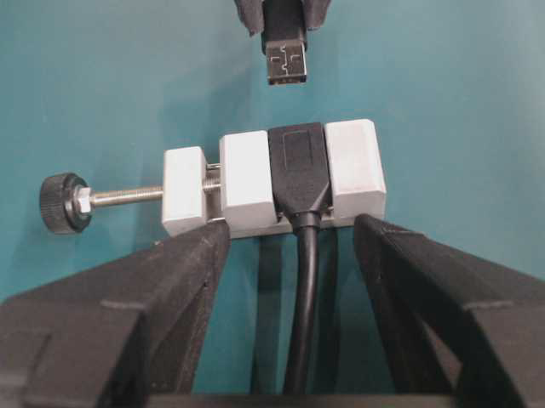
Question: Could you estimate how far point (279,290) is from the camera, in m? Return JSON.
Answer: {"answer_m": 0.147}

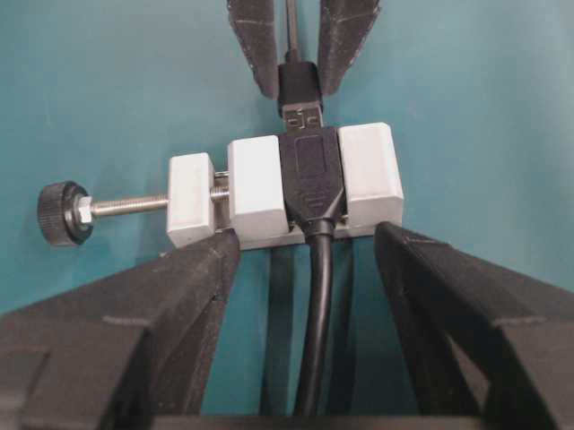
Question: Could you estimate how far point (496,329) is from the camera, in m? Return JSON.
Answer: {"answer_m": 0.076}

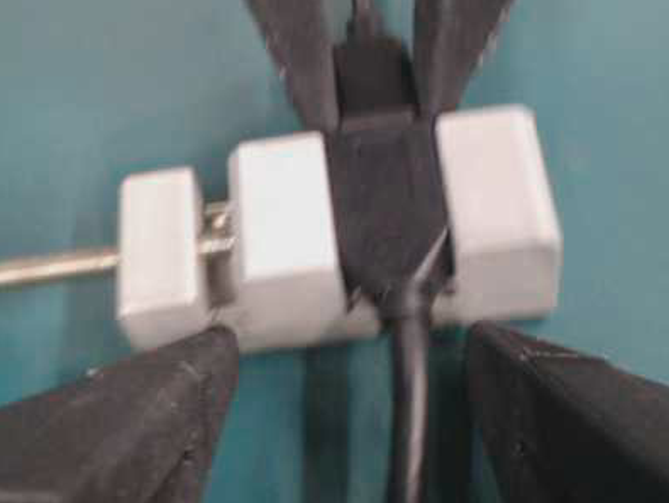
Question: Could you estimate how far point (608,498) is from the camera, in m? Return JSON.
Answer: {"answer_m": 0.096}

